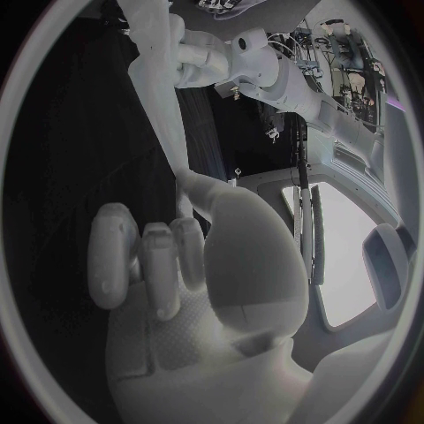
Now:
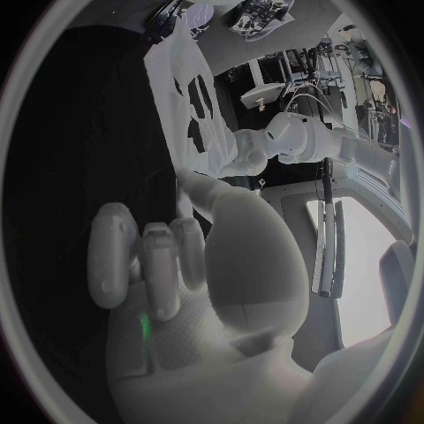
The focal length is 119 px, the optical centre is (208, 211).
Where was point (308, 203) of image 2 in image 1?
[284, 190]
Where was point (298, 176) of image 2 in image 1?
[273, 164]
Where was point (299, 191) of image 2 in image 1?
[275, 178]
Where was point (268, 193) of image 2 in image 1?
[245, 181]
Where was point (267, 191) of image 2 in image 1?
[243, 180]
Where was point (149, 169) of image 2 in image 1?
[112, 164]
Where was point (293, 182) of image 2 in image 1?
[269, 170]
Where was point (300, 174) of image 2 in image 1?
[276, 162]
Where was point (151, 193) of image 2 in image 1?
[115, 190]
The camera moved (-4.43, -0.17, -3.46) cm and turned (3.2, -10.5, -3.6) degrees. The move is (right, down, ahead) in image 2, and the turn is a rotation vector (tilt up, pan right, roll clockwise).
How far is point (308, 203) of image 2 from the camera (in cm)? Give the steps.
Same point in image 1: (284, 190)
Lens distortion: too large to triangulate
Estimated depth ≈ 163.0 cm
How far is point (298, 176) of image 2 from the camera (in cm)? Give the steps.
Same point in image 1: (273, 164)
Lens distortion: too large to triangulate
Estimated depth ≈ 203.7 cm
